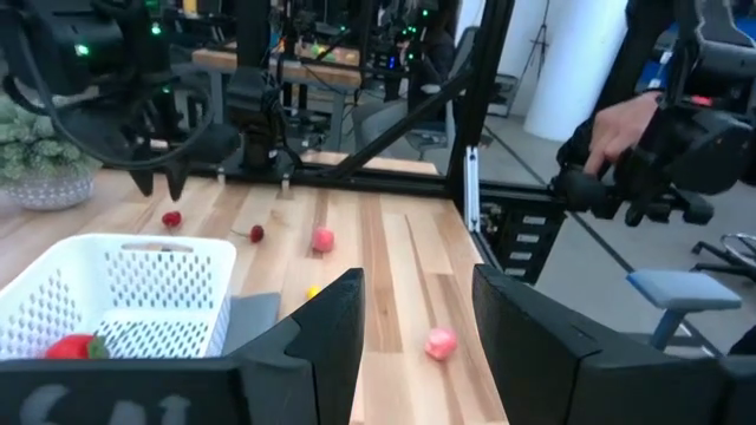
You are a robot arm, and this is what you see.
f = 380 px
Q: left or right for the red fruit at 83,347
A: left
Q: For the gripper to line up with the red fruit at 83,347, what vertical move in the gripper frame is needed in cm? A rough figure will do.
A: 14 cm down
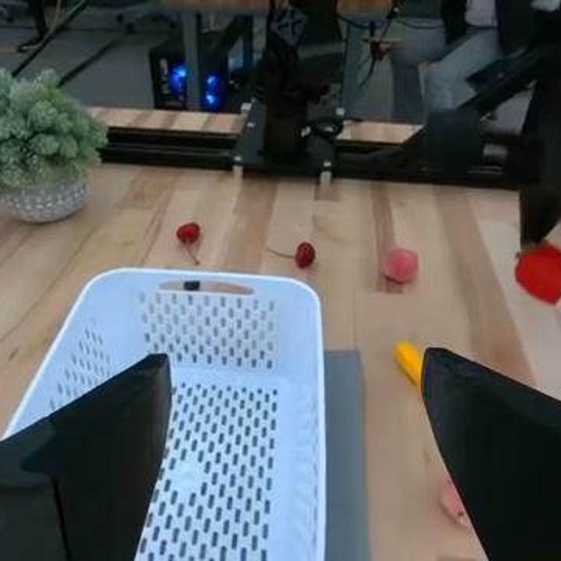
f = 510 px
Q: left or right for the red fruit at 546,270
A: right
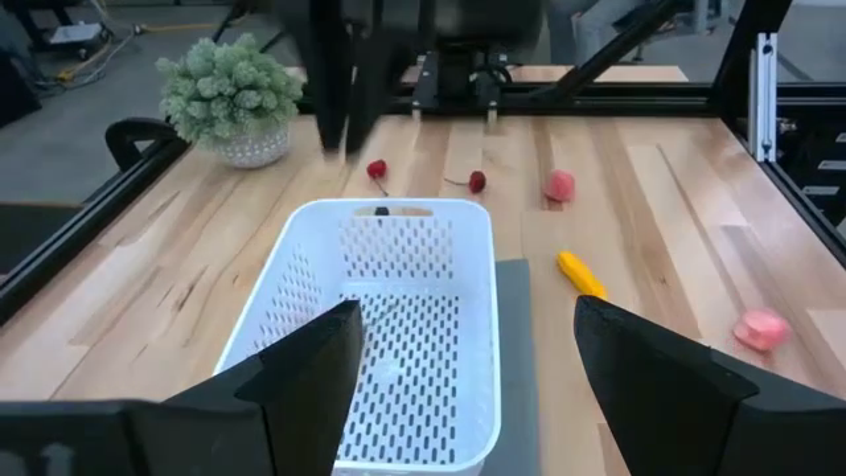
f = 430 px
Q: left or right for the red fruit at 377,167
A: left
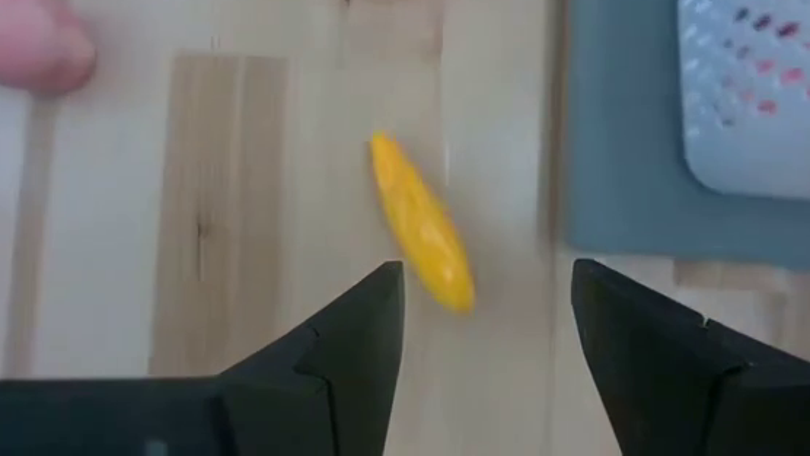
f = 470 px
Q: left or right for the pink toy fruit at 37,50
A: left
